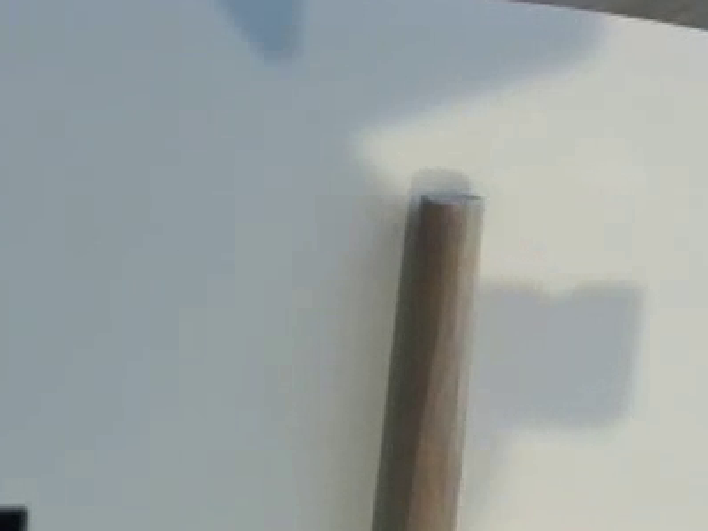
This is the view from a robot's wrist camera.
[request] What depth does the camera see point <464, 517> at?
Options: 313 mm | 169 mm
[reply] 313 mm
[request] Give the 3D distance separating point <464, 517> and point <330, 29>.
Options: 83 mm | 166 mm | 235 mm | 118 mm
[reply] 118 mm
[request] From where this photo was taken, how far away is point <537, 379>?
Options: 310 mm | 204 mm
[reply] 310 mm
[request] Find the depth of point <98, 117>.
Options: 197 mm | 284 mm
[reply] 284 mm
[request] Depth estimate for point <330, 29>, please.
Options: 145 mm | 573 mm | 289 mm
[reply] 289 mm
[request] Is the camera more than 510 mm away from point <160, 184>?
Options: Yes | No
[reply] No
